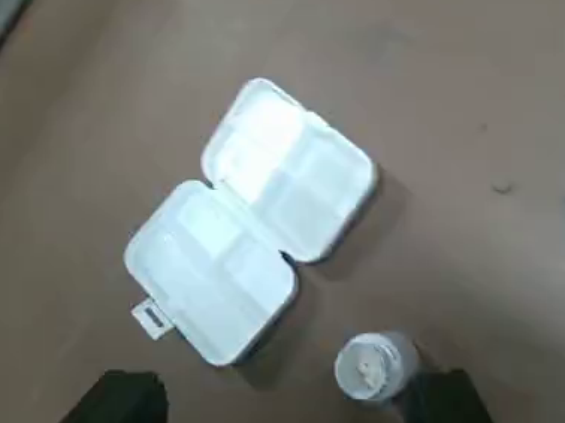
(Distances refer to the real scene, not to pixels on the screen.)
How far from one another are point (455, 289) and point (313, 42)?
0.599 feet

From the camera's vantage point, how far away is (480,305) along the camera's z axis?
11.93 inches

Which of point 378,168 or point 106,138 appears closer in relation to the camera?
point 378,168

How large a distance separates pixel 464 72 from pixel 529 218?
0.306ft

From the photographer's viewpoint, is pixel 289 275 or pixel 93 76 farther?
pixel 93 76

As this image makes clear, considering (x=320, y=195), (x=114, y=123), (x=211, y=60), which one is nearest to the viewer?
(x=320, y=195)

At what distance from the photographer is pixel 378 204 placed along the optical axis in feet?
1.11

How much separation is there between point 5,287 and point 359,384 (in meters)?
0.32

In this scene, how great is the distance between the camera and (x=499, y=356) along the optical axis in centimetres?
29.4

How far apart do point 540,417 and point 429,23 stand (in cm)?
22.9

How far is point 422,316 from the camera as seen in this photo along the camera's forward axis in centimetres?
31.6

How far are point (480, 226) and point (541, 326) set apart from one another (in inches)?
2.39

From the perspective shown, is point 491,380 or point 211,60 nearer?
point 491,380

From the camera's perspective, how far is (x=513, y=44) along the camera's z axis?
31.7cm

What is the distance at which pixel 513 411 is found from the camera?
0.942 ft

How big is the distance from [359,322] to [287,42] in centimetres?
18.9

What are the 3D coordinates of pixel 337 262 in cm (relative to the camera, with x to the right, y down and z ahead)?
(3.3, 3.0, 34.4)

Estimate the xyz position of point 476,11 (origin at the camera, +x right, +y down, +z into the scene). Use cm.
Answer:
(11.4, -11.8, 33.0)

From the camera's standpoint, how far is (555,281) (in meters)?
0.29

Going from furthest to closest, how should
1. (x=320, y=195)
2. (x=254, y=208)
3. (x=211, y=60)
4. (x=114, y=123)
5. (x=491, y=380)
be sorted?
(x=114, y=123)
(x=211, y=60)
(x=254, y=208)
(x=320, y=195)
(x=491, y=380)

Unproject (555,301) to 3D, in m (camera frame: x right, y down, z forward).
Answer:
(0.139, 0.046, 0.286)

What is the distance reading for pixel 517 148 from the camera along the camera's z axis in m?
0.31

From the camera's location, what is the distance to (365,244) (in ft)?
1.11
